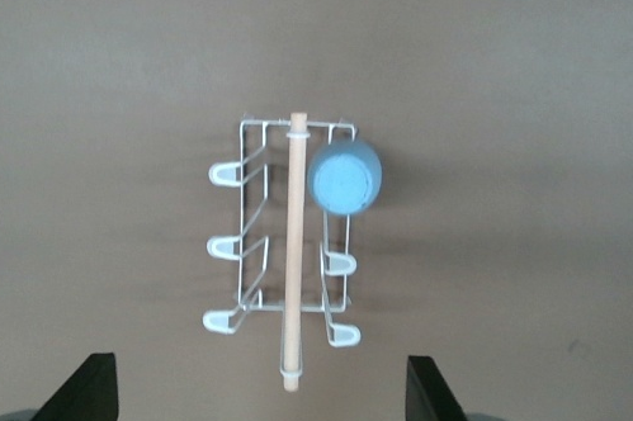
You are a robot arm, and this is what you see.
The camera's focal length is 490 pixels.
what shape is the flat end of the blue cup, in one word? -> round
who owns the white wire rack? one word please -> unknown
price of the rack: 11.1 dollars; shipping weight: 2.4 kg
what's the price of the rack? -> the rack's price is 11.1 dollars.
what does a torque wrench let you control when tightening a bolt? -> how much torque is applied
Work out how much the end effector should move sideways and vertically to point at the blue cup at 343,176. -> 5cm right / 6cm up
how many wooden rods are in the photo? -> just one
how far in front of the tool tip is the blue cup at 343,176, along the approach -> 27cm
